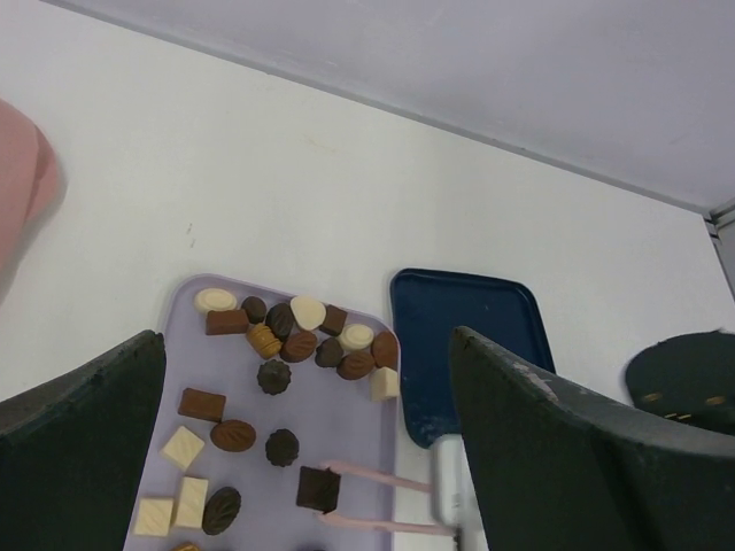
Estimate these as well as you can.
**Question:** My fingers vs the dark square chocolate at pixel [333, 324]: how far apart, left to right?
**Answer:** Lining my fingers up with the dark square chocolate at pixel [333, 324] takes a sideways move of 2.3cm right.

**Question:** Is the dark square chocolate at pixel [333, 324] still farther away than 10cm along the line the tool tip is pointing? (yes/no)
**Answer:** Yes

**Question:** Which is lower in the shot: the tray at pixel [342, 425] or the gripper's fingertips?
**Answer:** The tray at pixel [342, 425] is lower in the shot.

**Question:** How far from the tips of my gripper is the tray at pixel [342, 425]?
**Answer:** The tray at pixel [342, 425] lies roughly 31.3cm from the fingertips.

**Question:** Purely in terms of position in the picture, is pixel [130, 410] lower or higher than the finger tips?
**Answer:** In the picture, pixel [130, 410] appears lower than the finger tips.

